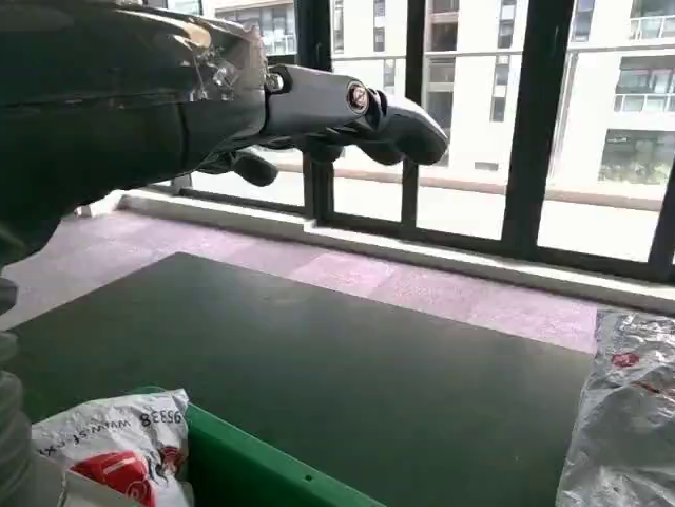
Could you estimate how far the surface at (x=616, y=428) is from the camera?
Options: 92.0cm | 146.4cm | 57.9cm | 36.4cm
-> 36.4cm
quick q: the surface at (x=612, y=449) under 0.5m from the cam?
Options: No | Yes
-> Yes
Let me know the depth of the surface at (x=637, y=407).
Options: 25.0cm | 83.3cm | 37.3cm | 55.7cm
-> 37.3cm
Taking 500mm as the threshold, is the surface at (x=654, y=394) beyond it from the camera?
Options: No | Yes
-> No
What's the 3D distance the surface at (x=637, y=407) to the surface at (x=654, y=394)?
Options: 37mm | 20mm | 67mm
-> 20mm
